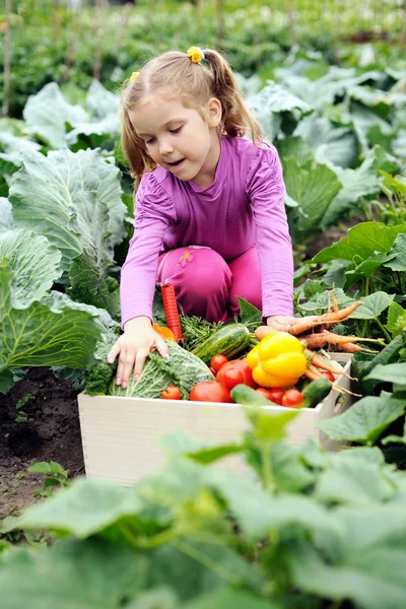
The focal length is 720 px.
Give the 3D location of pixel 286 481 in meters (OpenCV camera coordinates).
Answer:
(0.18, 0.38, 1.54)

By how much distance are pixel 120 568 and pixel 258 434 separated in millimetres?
380

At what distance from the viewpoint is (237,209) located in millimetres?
3459

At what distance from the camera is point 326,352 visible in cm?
296

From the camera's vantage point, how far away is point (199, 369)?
2887 millimetres

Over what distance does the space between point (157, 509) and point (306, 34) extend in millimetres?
15252

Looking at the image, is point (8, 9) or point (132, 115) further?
point (8, 9)

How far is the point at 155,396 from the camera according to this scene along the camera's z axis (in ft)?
9.11

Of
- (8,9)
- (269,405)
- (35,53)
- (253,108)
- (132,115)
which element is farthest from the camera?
(35,53)

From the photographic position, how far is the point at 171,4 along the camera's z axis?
69.3ft

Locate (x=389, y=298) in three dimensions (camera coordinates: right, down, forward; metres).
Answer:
(0.79, -0.02, 3.04)

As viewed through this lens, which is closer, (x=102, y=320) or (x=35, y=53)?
(x=102, y=320)

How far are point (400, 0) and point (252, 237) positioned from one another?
16534mm

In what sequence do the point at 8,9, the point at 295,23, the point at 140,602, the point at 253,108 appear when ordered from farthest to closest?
1. the point at 295,23
2. the point at 8,9
3. the point at 253,108
4. the point at 140,602

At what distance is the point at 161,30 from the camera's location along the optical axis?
15125mm

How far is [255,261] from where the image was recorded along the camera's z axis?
11.9 feet

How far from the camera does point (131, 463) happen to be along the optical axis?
2.72 meters

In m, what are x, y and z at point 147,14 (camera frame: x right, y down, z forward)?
(-1.18, -6.16, 15.31)

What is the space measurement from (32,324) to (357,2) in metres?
21.0

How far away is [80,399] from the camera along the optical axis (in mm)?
2740

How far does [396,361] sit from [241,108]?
1407mm

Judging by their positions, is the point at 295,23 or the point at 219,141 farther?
the point at 295,23

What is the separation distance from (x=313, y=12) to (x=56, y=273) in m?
19.0
